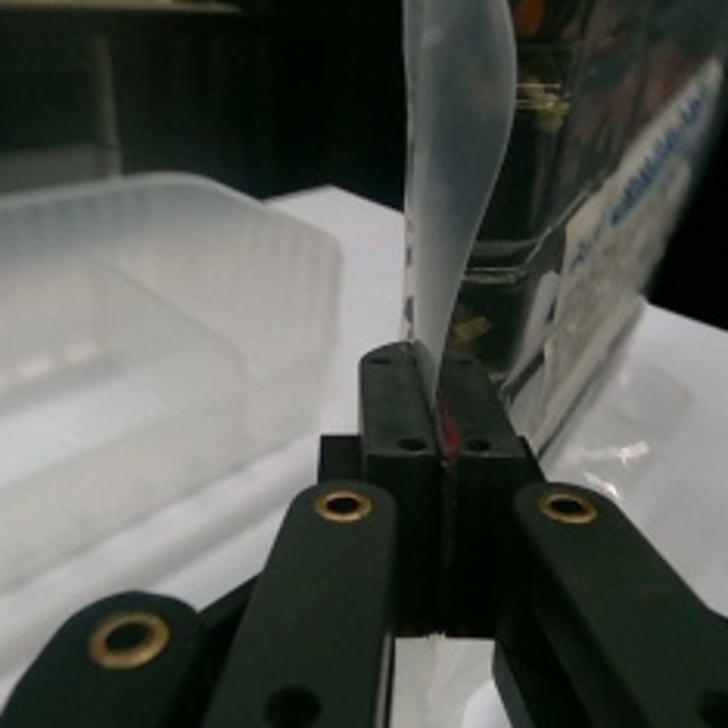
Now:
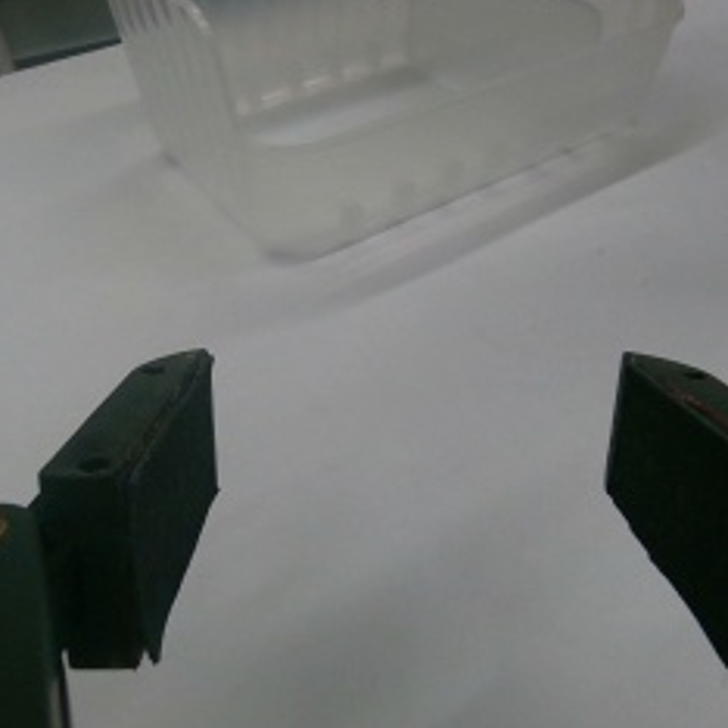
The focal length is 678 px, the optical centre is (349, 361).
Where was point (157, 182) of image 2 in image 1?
out of view
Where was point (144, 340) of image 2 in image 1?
out of view
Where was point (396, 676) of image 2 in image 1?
out of view
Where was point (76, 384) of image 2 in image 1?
out of view
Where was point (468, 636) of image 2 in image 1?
out of view
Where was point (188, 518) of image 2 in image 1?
on the gripper
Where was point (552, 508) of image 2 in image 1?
out of view
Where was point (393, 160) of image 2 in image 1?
out of view
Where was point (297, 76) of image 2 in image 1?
out of view
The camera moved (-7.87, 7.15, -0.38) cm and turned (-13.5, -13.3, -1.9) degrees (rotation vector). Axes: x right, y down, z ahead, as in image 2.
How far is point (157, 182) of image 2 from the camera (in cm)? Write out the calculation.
In image 1: out of view, so can't triangulate
Estimated depth ≈ 30.6 cm
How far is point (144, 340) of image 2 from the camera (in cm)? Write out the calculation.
In image 1: out of view, so can't triangulate
Estimated depth ≈ 23.4 cm
